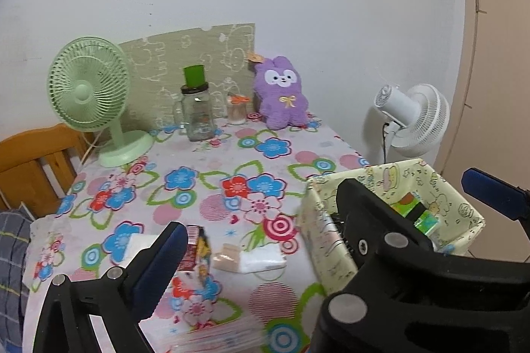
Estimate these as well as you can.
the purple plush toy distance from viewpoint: 60.2cm.
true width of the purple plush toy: 11.8cm.
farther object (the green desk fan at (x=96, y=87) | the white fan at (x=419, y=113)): The white fan.
